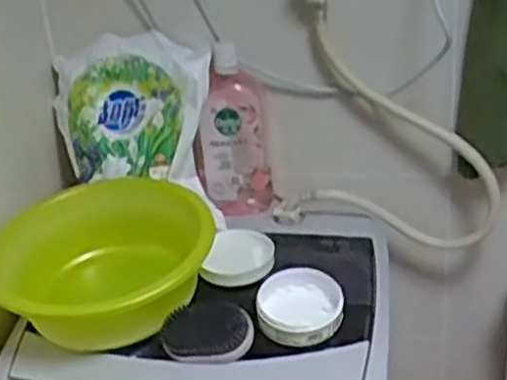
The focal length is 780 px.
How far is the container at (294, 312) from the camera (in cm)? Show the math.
Edges: (255, 307), (343, 307)
True size ≈ 10.6 cm
Apparent size = 343 − 255 = 88 px
Distance from the camera = focal length × true size / apparent size = 780 × 10.6 / 88 = 94.0 cm
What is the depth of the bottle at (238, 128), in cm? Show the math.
Edges: (222, 42), (237, 216)
True size ≈ 24.1 cm
Apparent size = √((237 − 222)² + (216 − 42)²) = 175 px
Distance from the camera = focal length × true size / apparent size = 780 × 24.1 / 175 = 107.4 cm
